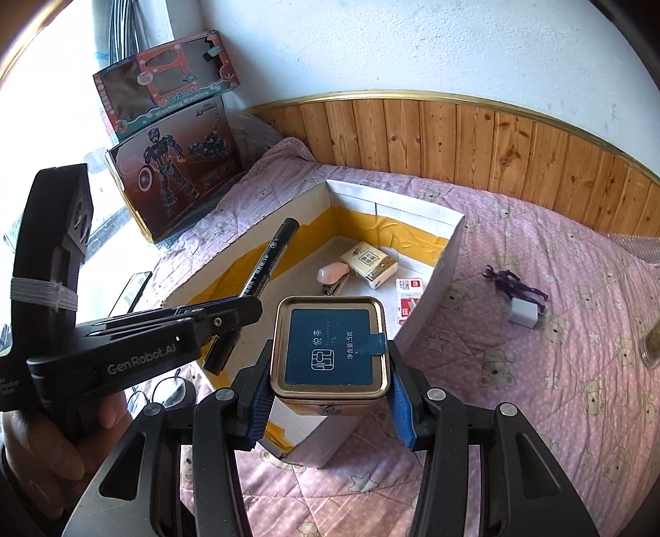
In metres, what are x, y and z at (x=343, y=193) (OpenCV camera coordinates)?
(0.022, -0.132, 0.375)

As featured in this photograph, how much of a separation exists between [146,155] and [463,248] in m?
0.81

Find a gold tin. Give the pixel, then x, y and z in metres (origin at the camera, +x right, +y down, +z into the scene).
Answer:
(330, 350), at (0.000, 0.029, 0.100)

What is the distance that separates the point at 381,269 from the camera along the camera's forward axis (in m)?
0.36

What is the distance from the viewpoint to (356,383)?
0.09m

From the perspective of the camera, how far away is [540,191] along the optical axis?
0.42 m

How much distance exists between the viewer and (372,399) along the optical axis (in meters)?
0.09

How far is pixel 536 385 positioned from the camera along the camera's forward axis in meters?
0.21

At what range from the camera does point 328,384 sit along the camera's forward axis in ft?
0.30

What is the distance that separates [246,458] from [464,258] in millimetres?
426

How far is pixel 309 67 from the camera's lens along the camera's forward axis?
0.53 metres

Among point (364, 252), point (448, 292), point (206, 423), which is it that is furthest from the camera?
point (364, 252)

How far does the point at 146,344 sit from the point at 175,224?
2.489ft

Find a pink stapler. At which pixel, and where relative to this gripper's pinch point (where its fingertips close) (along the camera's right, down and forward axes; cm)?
(332, 274), offset (0.3, -4.5, 22.3)

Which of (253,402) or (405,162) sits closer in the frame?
(253,402)

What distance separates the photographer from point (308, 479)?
202 millimetres

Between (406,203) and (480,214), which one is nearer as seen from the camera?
(406,203)

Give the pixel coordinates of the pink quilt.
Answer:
(536, 393)

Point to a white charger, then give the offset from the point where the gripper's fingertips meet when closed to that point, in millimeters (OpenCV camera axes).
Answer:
(523,312), offset (261, 7, 139)

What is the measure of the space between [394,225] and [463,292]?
0.14m

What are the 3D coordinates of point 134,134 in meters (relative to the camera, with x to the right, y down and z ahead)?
(-0.543, -0.404, 0.460)
